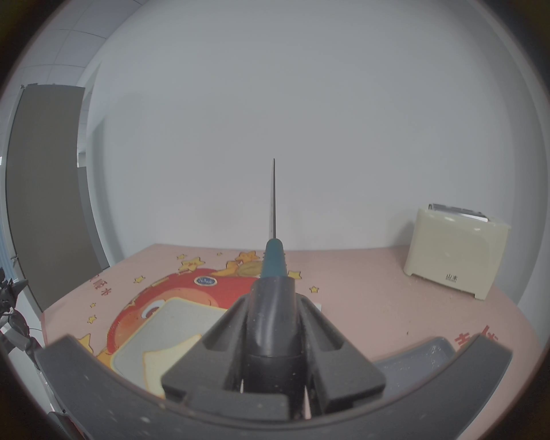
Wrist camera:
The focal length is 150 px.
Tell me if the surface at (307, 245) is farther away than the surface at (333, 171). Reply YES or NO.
YES

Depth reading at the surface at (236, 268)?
~0.383 metres

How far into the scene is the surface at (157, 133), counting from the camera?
~0.433 metres

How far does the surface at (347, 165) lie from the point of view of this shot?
~0.371 metres

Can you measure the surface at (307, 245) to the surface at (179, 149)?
~0.544 metres

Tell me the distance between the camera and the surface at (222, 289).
~0.302 metres

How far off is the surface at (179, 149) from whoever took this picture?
~0.439 metres

